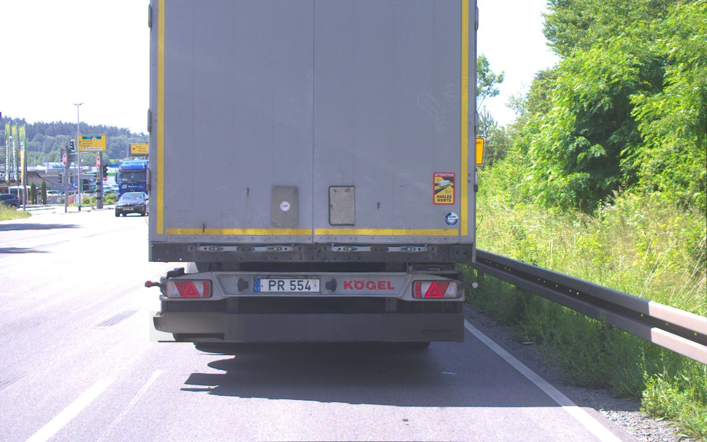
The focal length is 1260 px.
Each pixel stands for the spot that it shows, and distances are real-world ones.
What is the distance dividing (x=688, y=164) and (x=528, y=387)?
51.5 ft

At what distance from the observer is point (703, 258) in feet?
56.8

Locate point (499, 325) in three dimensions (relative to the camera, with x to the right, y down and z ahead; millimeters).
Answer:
(1823, 1326, 15546)

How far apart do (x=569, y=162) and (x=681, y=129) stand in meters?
11.8

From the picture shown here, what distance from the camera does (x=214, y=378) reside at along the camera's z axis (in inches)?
407

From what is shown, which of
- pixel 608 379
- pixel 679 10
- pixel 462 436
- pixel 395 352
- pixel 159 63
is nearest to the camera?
pixel 462 436

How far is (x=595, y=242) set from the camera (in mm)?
22909

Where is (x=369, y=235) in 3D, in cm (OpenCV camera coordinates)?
(14, 14, 965)

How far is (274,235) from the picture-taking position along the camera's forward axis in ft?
31.6

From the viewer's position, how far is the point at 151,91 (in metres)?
9.65

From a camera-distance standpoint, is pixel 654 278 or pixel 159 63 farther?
pixel 654 278

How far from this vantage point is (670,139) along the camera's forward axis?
26.0 metres

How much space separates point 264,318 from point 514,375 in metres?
2.28

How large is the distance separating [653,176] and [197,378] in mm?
16142

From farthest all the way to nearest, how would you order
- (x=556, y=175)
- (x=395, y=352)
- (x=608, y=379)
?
(x=556, y=175) > (x=395, y=352) > (x=608, y=379)

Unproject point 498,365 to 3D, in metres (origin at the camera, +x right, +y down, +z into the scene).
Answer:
(1.36, 1.37, 11.67)

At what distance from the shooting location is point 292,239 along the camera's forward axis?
9620 mm

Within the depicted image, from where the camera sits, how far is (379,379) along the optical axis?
1013 centimetres

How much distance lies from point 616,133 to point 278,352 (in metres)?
18.5

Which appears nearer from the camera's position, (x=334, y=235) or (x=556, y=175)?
(x=334, y=235)

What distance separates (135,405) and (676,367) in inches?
157

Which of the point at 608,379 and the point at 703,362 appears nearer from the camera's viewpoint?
the point at 703,362

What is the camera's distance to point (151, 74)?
958cm
